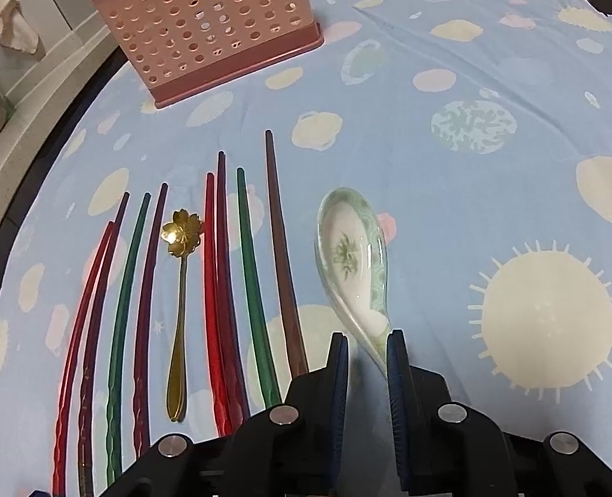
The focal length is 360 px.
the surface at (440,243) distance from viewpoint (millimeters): 156
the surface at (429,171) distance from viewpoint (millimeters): 180
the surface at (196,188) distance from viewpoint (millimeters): 239
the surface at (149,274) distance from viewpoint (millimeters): 211
